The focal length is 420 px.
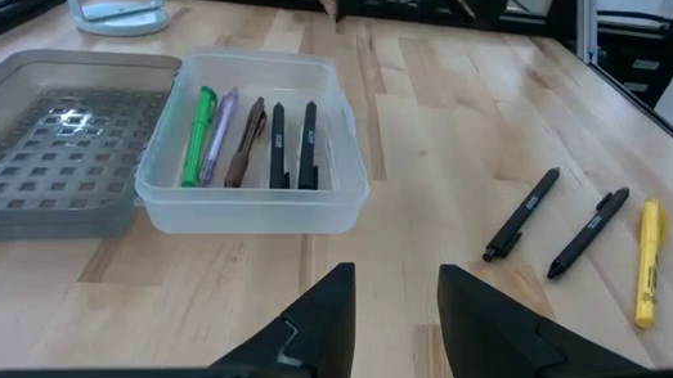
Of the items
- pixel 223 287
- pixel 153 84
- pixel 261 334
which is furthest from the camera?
pixel 153 84

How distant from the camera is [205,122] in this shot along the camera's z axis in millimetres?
352

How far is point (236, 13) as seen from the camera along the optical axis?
2.118 feet

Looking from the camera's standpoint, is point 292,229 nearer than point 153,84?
Yes

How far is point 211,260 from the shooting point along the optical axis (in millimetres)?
256

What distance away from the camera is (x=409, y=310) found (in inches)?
9.31

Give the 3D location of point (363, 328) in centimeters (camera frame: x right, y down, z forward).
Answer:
(1.5, 7.7, 22.5)

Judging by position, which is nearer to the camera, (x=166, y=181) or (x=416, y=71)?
(x=166, y=181)

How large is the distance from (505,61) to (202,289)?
52.7 centimetres

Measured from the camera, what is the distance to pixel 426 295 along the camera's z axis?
0.25 meters

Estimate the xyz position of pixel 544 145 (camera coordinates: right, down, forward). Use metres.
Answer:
(0.206, -0.042, 0.401)

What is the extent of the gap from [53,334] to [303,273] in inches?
5.11

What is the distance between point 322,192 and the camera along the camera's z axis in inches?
10.03

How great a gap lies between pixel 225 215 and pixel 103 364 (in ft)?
0.32

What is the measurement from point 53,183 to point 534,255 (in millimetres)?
332

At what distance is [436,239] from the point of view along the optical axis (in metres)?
0.29

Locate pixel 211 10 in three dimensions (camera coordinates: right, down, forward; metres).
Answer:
(-0.186, -0.266, 0.646)

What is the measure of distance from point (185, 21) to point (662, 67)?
79.7 centimetres

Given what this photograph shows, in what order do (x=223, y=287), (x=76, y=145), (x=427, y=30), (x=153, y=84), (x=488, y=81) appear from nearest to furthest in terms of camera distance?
(x=223, y=287), (x=76, y=145), (x=153, y=84), (x=488, y=81), (x=427, y=30)

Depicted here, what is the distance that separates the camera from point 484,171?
358mm

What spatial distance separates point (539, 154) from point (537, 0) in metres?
0.48

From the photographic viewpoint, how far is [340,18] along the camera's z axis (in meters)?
0.67

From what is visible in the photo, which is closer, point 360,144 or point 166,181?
point 166,181
